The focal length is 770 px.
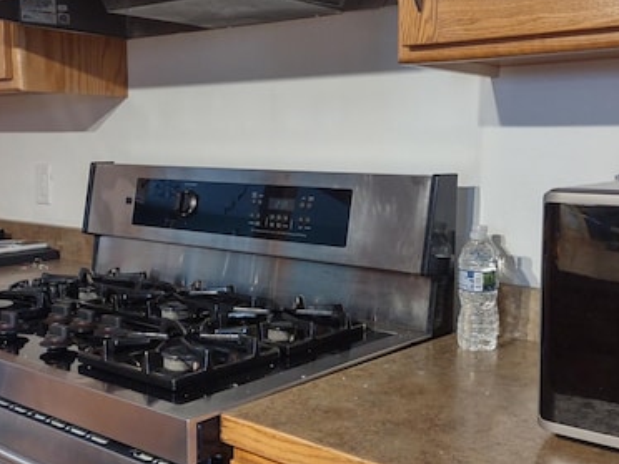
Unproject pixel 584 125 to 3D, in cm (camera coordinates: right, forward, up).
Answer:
(43, 117, 17)

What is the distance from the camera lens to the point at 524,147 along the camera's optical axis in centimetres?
124

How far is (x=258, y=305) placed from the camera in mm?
1392

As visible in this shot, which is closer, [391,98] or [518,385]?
[518,385]

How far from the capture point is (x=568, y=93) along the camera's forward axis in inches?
46.7

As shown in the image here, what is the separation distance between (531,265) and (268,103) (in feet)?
2.15

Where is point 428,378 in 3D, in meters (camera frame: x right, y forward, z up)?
(0.16, 1.04, -0.20)

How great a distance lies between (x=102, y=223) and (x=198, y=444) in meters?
1.00

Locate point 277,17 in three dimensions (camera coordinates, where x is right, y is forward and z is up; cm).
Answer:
(-6, 153, 43)

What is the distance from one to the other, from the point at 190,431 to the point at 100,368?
0.79 ft

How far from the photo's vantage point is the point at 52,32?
5.95 feet

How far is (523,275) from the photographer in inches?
49.5

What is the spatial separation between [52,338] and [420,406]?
1.90 feet

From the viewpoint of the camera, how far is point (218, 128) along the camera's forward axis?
1706 mm

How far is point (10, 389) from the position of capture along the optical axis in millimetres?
1122

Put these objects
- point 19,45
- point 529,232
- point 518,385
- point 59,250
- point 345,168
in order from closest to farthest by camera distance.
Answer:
point 518,385, point 529,232, point 345,168, point 19,45, point 59,250

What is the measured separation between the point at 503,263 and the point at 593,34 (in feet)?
1.64

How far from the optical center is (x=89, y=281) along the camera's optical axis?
1.58m

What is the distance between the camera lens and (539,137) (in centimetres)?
122

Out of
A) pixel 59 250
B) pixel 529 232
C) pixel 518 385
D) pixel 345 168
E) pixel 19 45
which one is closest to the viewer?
pixel 518 385

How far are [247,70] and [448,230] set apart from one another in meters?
0.62

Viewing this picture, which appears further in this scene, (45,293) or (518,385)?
(45,293)
